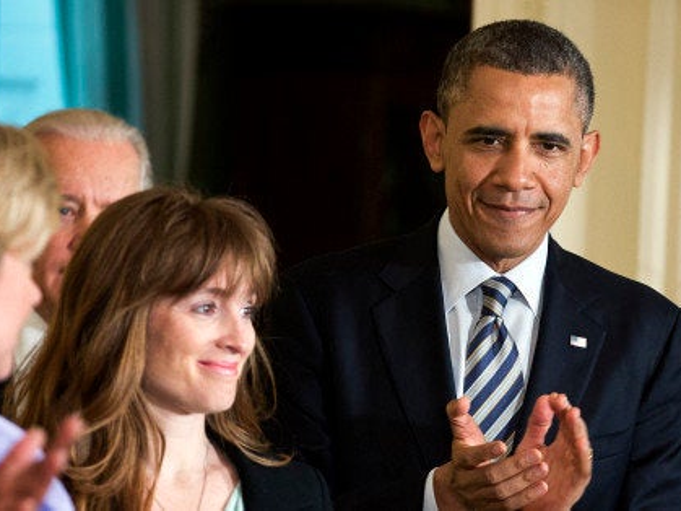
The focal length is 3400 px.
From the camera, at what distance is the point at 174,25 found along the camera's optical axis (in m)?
10.8

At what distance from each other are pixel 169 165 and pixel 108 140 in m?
4.76

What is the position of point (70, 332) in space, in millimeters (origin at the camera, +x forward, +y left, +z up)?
(5085, 404, -116)

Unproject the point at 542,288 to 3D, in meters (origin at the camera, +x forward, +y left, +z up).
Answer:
(5.85, -0.35, -0.06)

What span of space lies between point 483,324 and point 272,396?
15.1 inches

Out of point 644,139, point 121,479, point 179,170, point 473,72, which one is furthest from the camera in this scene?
point 179,170

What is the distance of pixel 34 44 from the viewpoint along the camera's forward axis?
10.0 meters

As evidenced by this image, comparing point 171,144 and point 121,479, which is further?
point 171,144

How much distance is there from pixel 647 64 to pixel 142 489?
4.45 meters

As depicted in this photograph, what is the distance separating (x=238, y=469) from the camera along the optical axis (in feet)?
17.0

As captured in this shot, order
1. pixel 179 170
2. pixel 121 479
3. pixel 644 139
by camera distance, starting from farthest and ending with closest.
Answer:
1. pixel 179 170
2. pixel 644 139
3. pixel 121 479

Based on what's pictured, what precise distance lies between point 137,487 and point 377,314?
0.97 m

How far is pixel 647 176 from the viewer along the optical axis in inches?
361

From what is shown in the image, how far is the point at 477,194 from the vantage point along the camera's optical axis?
571 centimetres

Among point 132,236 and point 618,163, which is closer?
point 132,236

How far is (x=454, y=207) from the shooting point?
19.2 ft

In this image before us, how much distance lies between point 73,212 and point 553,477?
1.06 meters

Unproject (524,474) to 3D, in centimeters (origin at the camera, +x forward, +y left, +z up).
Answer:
(505, -27, -32)

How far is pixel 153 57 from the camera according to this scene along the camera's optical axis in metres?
10.7

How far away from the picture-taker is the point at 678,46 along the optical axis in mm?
9201

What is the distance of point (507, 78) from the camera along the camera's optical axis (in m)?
5.75

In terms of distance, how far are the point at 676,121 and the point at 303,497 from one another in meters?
4.20
